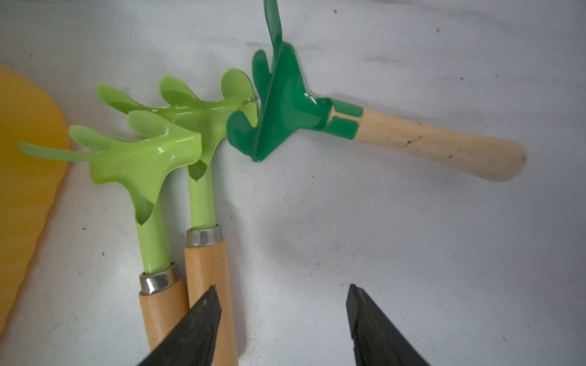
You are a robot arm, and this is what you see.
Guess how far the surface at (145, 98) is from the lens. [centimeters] about 12.5 cm
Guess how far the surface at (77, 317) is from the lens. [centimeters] about 12.4 cm
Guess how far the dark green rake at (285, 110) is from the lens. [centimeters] about 12.1 cm
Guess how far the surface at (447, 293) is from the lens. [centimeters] about 13.4 cm
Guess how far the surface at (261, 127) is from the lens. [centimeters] about 12.0 cm
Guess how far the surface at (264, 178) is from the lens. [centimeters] about 12.8 cm
